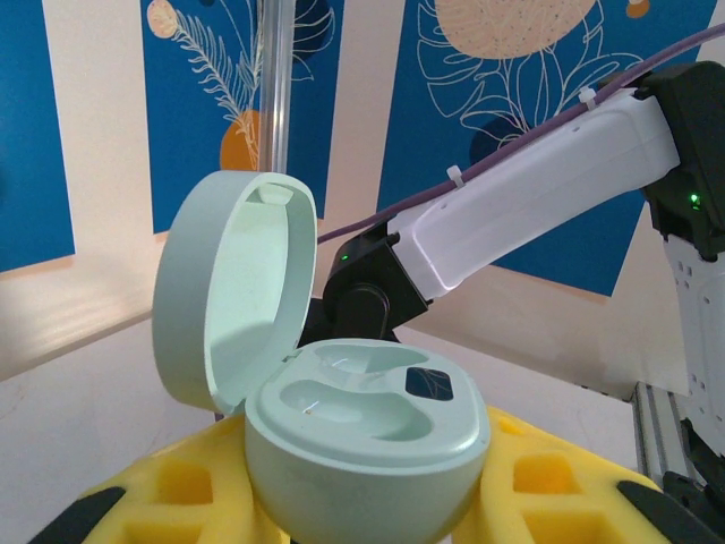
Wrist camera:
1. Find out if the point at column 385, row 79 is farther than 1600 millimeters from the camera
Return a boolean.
False
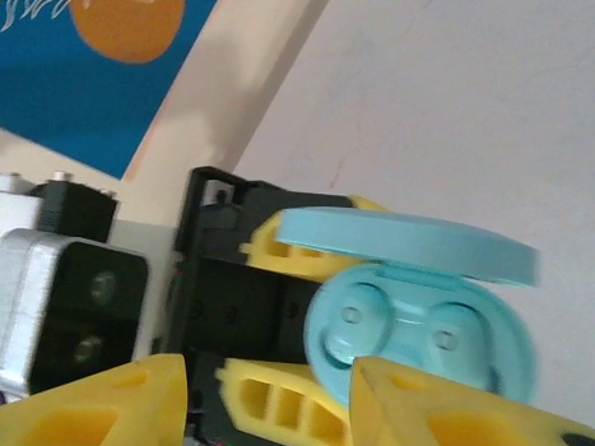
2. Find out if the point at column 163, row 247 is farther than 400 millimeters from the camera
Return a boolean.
False
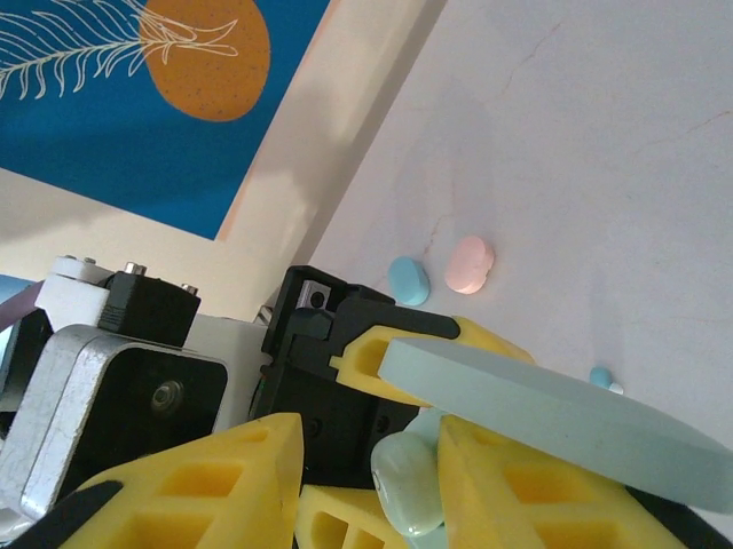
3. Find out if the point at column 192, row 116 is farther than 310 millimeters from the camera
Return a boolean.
True
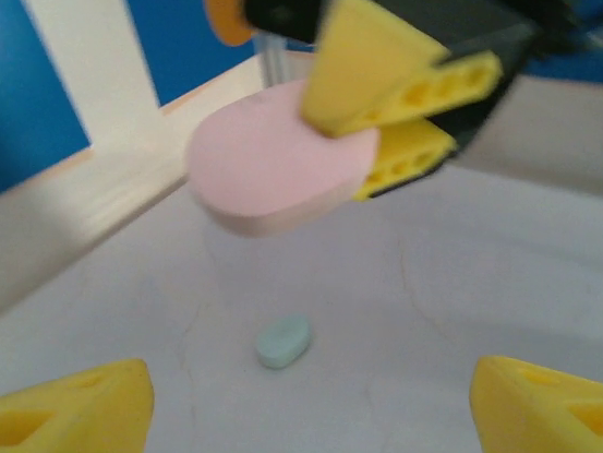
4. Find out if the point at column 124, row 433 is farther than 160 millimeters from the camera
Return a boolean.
False
